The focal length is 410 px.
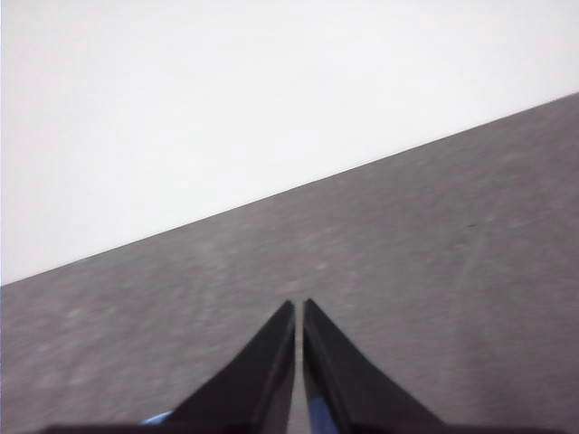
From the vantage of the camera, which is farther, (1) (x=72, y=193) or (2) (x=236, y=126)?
(1) (x=72, y=193)

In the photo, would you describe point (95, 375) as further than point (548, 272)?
Yes

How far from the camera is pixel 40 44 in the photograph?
0.642 meters

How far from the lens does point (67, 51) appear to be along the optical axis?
0.648 metres

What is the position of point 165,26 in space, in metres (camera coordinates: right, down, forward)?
(-0.203, -0.293, 0.633)

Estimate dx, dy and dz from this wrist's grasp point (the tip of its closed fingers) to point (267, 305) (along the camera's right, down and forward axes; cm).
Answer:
(-3.6, 7.8, 36.6)

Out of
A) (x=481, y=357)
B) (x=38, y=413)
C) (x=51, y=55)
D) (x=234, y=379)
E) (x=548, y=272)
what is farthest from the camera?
(x=51, y=55)

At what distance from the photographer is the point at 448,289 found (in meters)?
0.409

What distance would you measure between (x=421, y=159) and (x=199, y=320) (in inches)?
17.25

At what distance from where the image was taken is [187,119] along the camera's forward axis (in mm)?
703

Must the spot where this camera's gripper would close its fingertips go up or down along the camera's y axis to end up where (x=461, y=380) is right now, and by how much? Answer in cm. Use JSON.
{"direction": "down", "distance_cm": 10.0}

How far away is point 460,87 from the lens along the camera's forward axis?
26.89 inches

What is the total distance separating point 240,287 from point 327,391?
18.64 inches

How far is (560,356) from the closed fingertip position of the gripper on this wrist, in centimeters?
28.4

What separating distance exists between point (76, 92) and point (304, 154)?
394 millimetres

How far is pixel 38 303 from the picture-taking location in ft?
2.374

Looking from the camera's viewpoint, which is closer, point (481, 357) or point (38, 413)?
point (481, 357)

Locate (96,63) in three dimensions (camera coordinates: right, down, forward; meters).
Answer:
(-0.321, -0.244, 0.658)

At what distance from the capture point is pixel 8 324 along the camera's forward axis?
27.26 inches

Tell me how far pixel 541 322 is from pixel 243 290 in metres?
0.333

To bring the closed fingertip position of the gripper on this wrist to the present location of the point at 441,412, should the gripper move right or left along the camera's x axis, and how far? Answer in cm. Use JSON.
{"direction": "right", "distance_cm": 10.7}

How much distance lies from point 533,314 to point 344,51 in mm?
478

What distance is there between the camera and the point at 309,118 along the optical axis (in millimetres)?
705

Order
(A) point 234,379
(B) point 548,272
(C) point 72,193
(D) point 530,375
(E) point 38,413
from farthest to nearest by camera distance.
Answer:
(C) point 72,193 > (E) point 38,413 > (B) point 548,272 > (D) point 530,375 > (A) point 234,379

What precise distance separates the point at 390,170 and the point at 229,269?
1.043 ft

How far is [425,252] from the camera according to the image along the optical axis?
47.1 centimetres

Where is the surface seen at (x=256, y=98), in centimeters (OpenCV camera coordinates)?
(-6.8, -19.8, 68.7)
